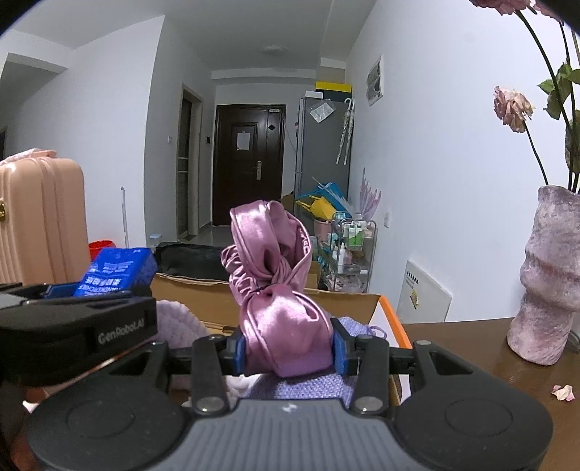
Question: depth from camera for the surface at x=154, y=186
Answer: Judging by eye, the surface at x=154, y=186 is 247 cm from the camera.

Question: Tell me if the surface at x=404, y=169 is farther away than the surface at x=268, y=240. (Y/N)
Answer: Y

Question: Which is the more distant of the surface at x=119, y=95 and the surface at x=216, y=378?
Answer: Between the surface at x=119, y=95 and the surface at x=216, y=378, the more distant from the lens is the surface at x=119, y=95.

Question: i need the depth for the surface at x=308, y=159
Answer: From the lens, the surface at x=308, y=159 is about 263 cm away.

